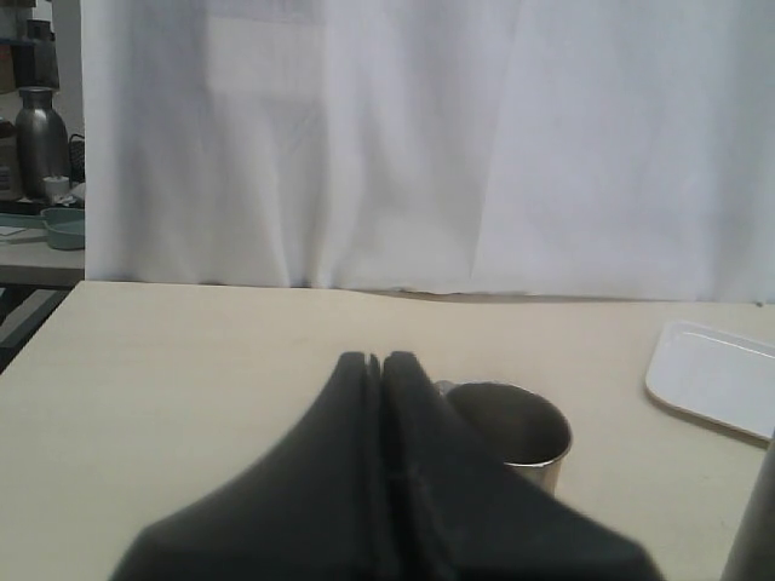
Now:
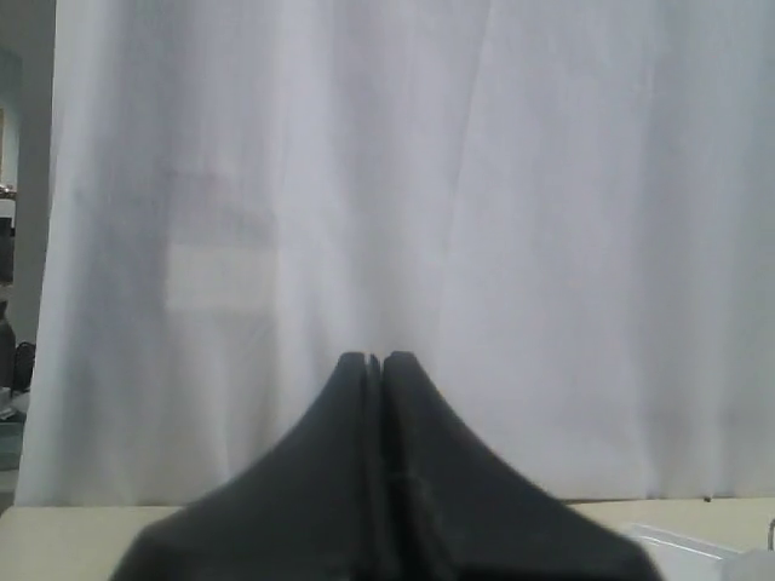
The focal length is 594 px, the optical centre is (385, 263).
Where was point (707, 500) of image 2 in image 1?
[759, 305]
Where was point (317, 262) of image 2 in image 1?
[369, 41]
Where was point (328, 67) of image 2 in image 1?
out of view
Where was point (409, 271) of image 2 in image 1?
[471, 54]
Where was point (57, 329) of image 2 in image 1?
[103, 109]
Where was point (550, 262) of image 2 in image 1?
[632, 45]
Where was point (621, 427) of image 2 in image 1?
[682, 230]
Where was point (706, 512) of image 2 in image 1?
[757, 315]
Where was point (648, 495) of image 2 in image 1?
[698, 297]
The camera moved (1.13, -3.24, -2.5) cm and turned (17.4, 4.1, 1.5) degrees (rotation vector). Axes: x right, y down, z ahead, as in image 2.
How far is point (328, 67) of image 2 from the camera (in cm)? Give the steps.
In image 1: out of view, so can't triangulate
Depth ≈ 67.6 cm
